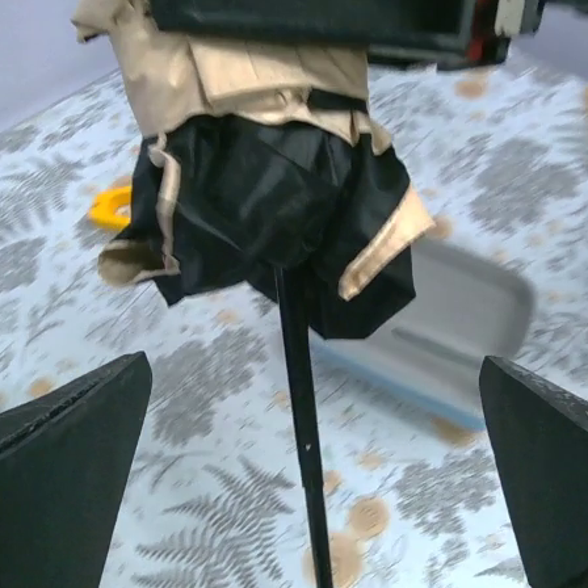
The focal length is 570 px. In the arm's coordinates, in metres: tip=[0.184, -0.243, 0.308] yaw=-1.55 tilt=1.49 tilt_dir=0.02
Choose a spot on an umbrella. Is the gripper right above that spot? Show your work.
Umbrella: at (277, 205)
Where the gripper would land: (311, 573)
Offset right in the image ~ -0.009 m
Offset up in the image ~ 0.027 m
Image right, in the arm's axes = (cos(yaw), sin(yaw)) = (cos(-1.55), sin(-1.55)) = (0.021, -1.000)
Image up, in the arm's axes = (-sin(yaw), cos(yaw)) = (1.000, 0.021)
Move = offset right * image right + offset up * image up = -0.009 * (0.021, -1.000) + 0.027 * (1.000, 0.021) = (0.027, 0.010) m
New position = tip + move = (0.184, -0.243) + (0.027, 0.010) = (0.211, -0.233) m
Length of the move = sqrt(0.027**2 + 0.010**2) = 0.029 m
Lined up (within 0.02 m)? 0.029 >= 0.02, so no
